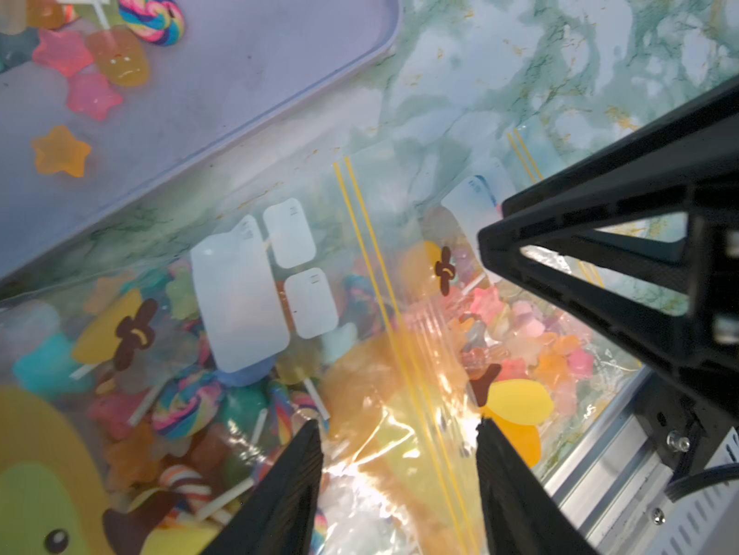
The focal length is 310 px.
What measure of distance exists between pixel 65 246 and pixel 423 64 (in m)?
0.216

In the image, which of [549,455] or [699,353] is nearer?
[699,353]

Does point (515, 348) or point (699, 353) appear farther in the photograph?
point (515, 348)

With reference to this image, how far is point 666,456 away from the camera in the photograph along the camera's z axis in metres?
0.212

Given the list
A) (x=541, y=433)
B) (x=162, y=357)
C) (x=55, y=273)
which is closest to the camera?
(x=162, y=357)

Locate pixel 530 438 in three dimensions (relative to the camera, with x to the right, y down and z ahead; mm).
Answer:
(95, 88, 179)

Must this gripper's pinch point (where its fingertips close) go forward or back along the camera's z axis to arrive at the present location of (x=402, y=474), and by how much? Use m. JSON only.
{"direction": "forward", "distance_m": 0.051}

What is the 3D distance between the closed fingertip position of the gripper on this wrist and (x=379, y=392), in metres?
0.052

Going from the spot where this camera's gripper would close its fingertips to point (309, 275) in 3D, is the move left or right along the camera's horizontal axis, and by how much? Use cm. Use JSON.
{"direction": "left", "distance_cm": 3.5}

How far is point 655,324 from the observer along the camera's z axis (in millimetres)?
85

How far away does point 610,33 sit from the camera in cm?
22.4

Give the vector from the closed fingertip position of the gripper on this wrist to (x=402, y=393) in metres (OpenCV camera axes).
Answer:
(0.009, 0.006, 0.053)

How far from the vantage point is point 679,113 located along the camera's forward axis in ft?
0.257

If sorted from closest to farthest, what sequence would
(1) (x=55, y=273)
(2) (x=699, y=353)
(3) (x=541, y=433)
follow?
1. (2) (x=699, y=353)
2. (1) (x=55, y=273)
3. (3) (x=541, y=433)

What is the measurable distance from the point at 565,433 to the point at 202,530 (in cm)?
20.8

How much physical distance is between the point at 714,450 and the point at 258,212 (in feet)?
1.164

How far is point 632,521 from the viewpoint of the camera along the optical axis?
0.213 metres

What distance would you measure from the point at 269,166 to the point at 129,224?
7.3 cm

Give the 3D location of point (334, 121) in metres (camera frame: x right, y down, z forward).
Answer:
(-0.020, -0.087, 0.183)

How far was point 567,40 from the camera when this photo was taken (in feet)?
0.709

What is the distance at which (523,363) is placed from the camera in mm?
185

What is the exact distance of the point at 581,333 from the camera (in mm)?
198

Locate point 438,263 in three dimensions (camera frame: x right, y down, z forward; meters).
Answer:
(0.038, -0.008, 0.164)

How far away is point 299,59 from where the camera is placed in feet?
0.582

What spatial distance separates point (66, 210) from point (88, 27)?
0.082 m

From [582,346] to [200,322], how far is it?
0.222m

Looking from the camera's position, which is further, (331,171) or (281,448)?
(331,171)
